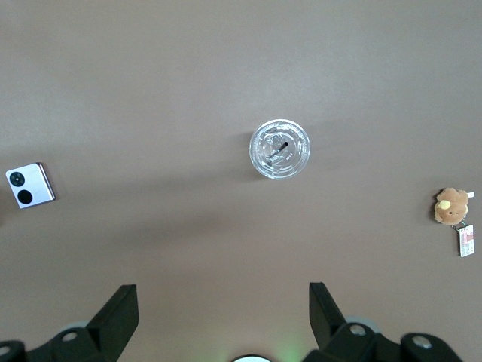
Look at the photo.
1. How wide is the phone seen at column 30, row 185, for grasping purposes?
8.1 cm
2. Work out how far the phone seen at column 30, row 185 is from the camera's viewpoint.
It's about 61.1 cm away.
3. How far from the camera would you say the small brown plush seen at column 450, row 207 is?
The camera is 59.7 cm from the small brown plush seen at column 450, row 207.
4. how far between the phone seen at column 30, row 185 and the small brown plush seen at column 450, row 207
Around 88.0 cm, point to point.
